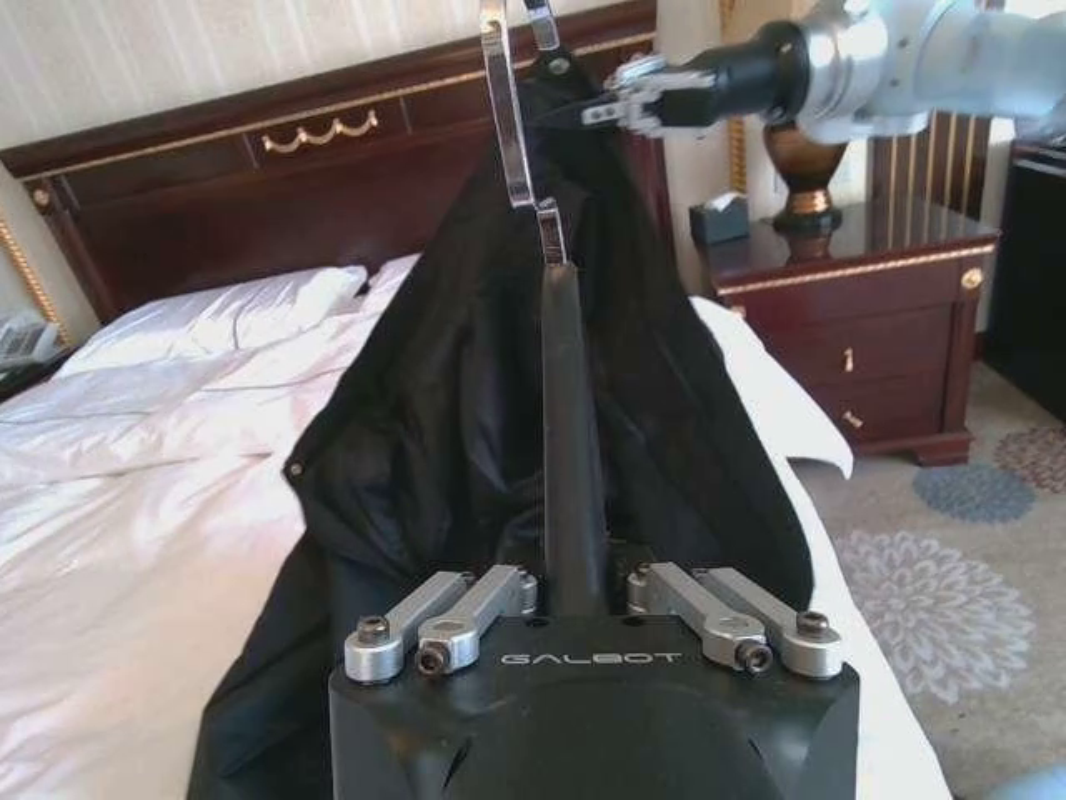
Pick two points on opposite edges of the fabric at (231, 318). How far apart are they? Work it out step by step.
Physical span ≈ 79.5 cm
Edge pixels: (79, 349), (355, 293)
Apparent span = sqrt((355 - 79)^2 + (349 - 293)^2) = 282 px
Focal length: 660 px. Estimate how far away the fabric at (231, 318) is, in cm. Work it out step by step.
Distance = focal length * physical span / apparent span = 660 * 79.5 / 282 = 186.1 cm
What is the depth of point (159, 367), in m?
1.574
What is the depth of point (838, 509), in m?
1.610
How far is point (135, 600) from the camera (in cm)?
83.3
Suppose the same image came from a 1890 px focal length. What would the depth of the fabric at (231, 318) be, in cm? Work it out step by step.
Distance = focal length * physical span / apparent span = 1890 * 79.5 / 282 = 532.8 cm
